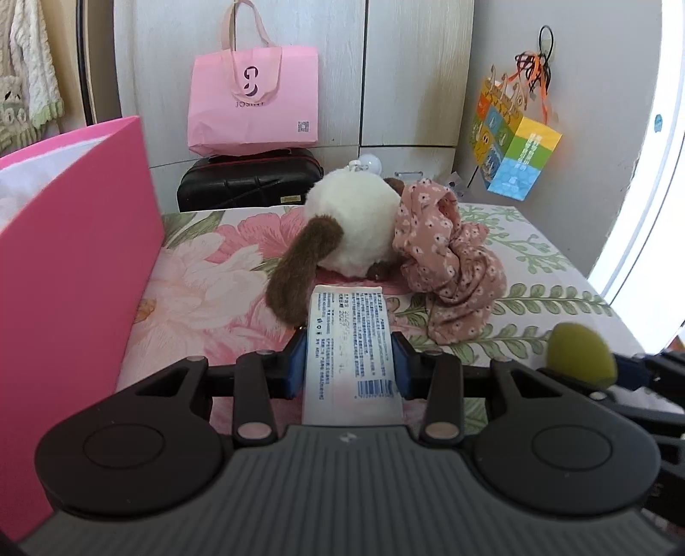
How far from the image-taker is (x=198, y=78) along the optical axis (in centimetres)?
61.9

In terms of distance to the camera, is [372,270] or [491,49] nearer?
[372,270]

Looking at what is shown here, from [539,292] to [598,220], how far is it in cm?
42.8

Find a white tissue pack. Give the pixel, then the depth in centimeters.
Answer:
[349,342], 13.6 centimeters

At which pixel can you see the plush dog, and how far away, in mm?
(347,227), 182 mm

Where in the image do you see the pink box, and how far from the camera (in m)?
(81, 265), 0.116 m

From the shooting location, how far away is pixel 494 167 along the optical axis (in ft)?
2.055

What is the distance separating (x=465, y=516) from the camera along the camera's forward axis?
37 mm

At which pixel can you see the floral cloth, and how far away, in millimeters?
(450, 265), 167 millimeters

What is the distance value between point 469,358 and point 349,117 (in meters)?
0.838

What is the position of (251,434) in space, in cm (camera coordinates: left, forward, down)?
(2.0, 6.0, 3.7)

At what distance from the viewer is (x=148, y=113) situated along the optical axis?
0.693 m

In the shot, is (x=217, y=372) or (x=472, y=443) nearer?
(x=472, y=443)

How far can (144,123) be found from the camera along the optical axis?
70.6 centimetres

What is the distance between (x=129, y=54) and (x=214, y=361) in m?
0.896

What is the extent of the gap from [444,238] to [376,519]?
5.52 inches

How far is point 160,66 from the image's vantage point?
62.3cm

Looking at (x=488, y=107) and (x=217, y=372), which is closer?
(x=217, y=372)

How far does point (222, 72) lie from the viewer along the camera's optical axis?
0.628 metres

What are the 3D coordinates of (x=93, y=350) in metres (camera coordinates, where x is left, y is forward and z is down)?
(0.126, 0.118, 0.043)

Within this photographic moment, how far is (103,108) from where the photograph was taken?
74.5 cm
